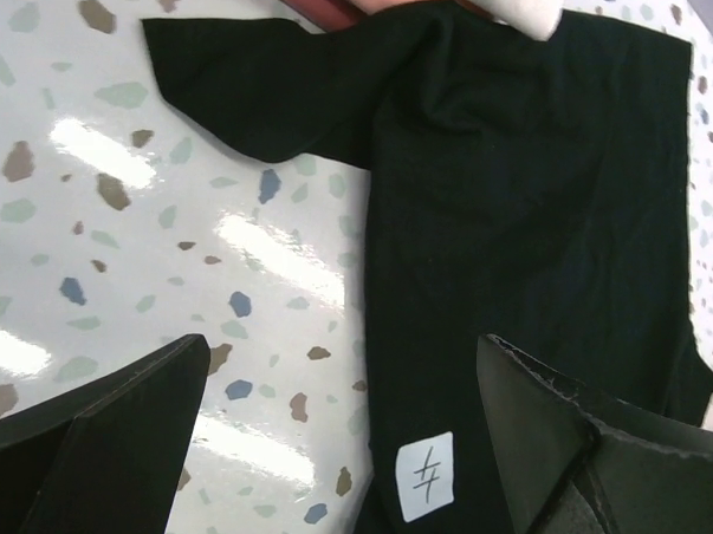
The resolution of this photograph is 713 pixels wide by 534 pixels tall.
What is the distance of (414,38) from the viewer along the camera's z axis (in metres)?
0.250

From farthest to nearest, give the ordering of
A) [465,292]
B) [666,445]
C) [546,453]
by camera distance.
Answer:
[465,292] > [546,453] > [666,445]

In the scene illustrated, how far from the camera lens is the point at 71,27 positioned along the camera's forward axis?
0.780 ft

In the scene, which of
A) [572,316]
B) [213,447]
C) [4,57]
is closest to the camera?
[4,57]

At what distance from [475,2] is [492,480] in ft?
1.081

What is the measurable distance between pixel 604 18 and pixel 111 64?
38.0 centimetres

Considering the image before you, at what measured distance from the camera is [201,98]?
0.848 feet

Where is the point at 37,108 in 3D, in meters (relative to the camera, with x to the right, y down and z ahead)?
(-0.160, -0.080, 0.232)

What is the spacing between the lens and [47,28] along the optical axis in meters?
0.234

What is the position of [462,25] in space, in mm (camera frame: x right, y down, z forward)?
(58, -131, 248)

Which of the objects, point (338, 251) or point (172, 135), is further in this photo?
point (338, 251)

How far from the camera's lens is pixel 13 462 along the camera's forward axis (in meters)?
0.066

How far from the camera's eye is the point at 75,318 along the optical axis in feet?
0.792

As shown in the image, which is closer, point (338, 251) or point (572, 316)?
point (338, 251)

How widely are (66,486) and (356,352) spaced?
0.238m

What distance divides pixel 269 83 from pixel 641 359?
1.341 ft

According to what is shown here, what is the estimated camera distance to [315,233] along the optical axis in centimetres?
29.5

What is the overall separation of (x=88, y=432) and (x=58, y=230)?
0.631 ft

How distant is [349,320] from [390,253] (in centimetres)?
5.3

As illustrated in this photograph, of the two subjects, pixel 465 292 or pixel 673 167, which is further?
pixel 673 167

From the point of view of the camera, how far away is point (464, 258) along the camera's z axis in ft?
1.112

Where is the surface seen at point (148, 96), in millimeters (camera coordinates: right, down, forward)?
(-114, -94, 253)

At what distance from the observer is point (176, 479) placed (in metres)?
0.123
